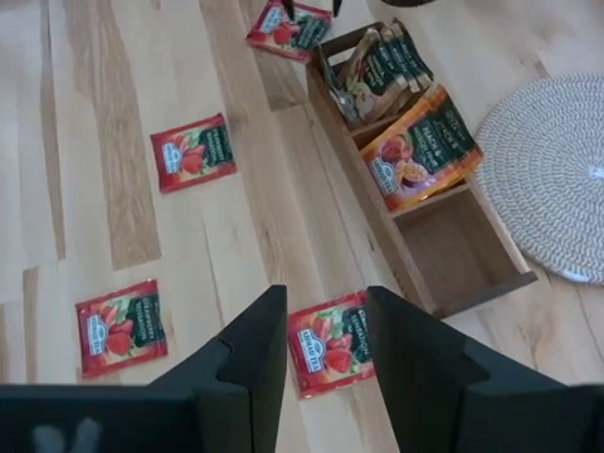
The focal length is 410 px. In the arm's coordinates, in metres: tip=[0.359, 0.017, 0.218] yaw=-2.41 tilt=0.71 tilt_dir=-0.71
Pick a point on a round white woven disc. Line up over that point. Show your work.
Round white woven disc: at (584, 137)
Spot straight below the gripper: (332, 351)
Error right in the image ~ 0.223 m
Error up in the image ~ 0.176 m
Image right, in the arm's axes = (cos(yaw), sin(yaw)) = (cos(-2.41), sin(-2.41)) = (-0.744, -0.668)
Image up, in the arm's axes = (-sin(yaw), cos(yaw)) = (0.668, -0.744)
Move = error right * image right + error up * image up = 0.223 * (-0.744, -0.668) + 0.176 * (0.668, -0.744) = (-0.048, -0.280) m
Target = tip + move = (0.359, 0.017) + (-0.048, -0.280) = (0.311, -0.263) m
Distance to move = sqrt((-0.048)**2 + (-0.280)**2) = 0.284 m
Lined up to begin with (within 0.02 m)? 0.284 >= 0.02, so no
